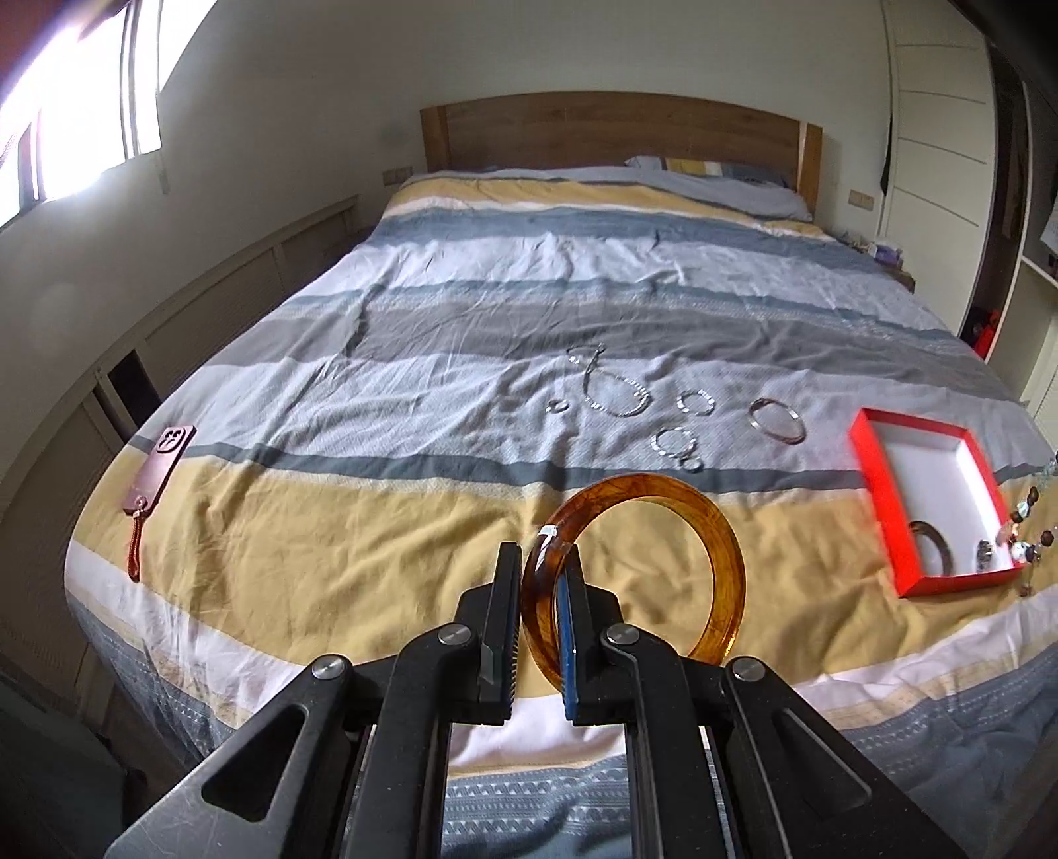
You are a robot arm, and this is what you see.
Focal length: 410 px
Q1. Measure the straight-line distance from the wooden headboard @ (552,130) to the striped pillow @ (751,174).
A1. The distance is about 0.898 meters.

